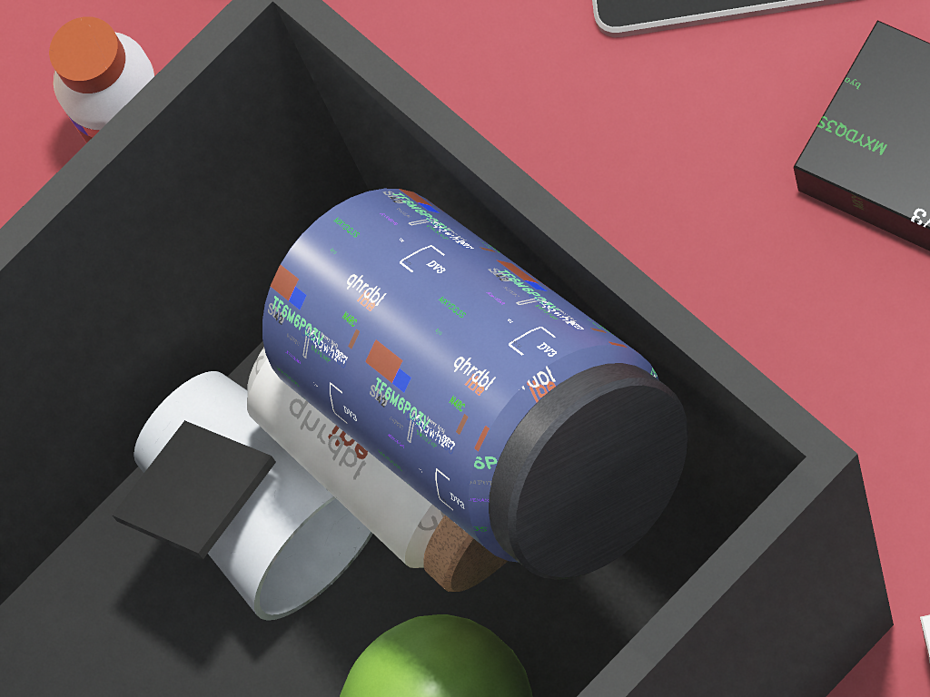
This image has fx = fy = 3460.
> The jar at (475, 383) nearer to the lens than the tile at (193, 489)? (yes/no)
yes
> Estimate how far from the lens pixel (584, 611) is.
Along the camera's viewing axis, pixel (584, 611) is 1.43 metres out.
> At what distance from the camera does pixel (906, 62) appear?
Pixel (906, 62) is at a depth of 1.47 metres.
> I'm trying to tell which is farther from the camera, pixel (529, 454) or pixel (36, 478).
Of pixel (529, 454) and pixel (36, 478), the one farther from the camera is pixel (36, 478).
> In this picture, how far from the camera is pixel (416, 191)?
The estimated depth of pixel (416, 191) from the camera is 1.39 metres.
